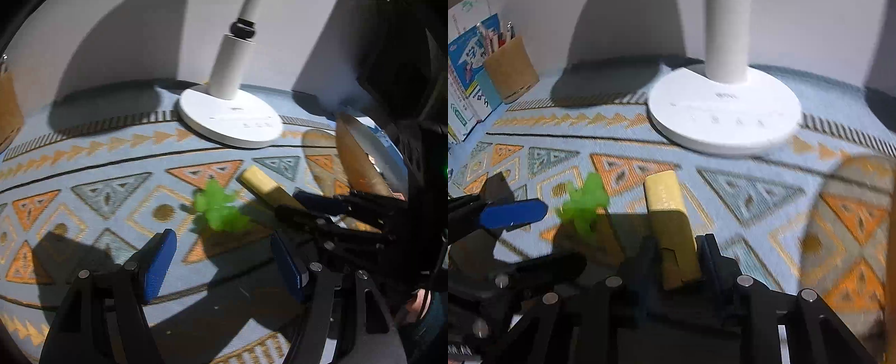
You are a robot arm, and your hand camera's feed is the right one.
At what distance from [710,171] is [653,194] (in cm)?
4.9

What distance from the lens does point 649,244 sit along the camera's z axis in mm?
109

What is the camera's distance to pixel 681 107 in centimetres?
18.5

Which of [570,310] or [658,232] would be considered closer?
[570,310]

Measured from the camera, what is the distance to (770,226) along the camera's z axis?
12.8cm

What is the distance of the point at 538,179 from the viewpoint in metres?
0.178

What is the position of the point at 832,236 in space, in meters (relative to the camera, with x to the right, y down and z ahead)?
(0.114, 0.038, 0.115)

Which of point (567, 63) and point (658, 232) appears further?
point (567, 63)

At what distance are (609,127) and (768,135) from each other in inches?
5.98

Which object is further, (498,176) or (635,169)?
(498,176)

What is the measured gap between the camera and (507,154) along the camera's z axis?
0.213 metres

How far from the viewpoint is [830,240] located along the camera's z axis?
0.114 m

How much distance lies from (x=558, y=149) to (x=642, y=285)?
181mm

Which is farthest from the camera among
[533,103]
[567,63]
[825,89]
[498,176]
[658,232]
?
[567,63]

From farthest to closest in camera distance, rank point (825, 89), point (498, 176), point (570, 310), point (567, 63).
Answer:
point (567, 63) > point (825, 89) > point (498, 176) > point (570, 310)

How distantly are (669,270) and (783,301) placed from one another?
6.3 centimetres

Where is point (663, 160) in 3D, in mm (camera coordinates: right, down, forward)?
(-7, -17, 172)

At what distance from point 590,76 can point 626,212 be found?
0.266 m

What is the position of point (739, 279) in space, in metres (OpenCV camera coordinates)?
(0.027, 0.040, 0.077)

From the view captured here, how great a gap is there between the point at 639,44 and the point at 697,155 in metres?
0.226

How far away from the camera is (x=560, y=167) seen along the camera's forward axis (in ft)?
0.600

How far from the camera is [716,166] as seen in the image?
162 mm

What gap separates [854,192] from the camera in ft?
0.432
